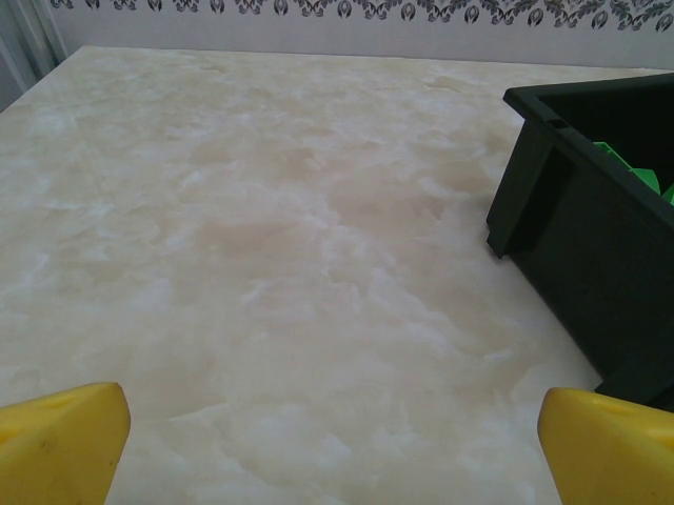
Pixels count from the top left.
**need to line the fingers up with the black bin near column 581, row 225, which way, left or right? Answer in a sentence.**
Relative to my fingers, the black bin near column 581, row 225 is on my right.

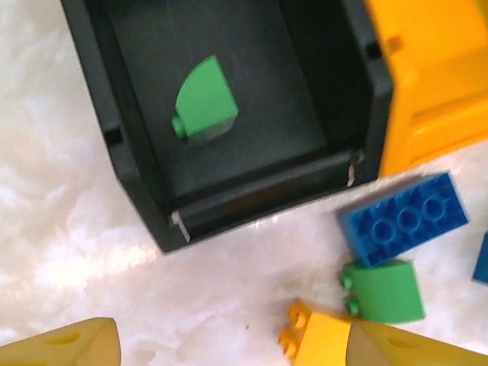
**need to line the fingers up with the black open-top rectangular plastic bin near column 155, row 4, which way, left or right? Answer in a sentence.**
Relative to my fingers, the black open-top rectangular plastic bin near column 155, row 4 is on my left.

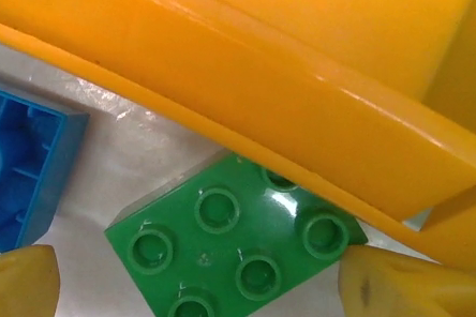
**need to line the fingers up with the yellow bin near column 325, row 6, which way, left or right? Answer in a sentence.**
Relative to my fingers, the yellow bin near column 325, row 6 is on my right.

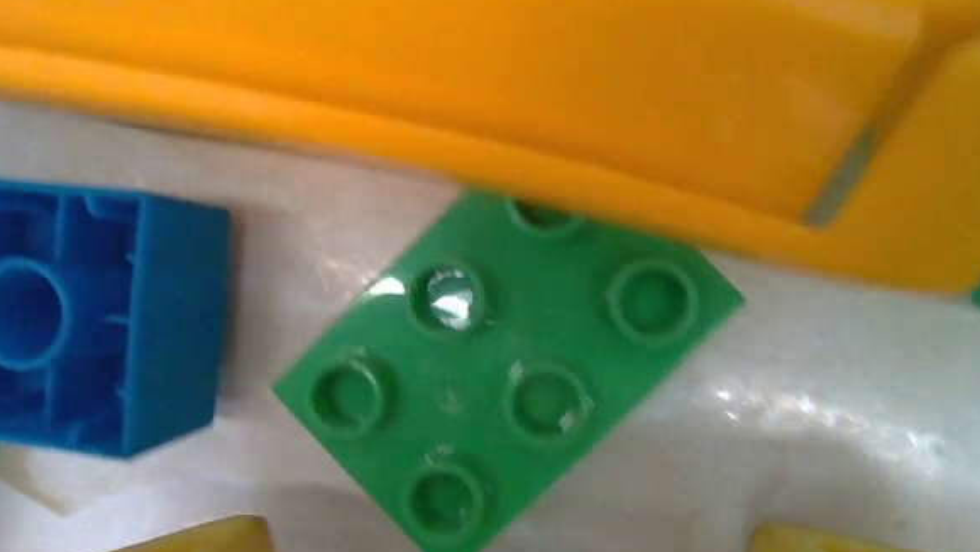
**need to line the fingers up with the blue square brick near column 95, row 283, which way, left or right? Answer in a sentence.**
Relative to my fingers, the blue square brick near column 95, row 283 is on my left.

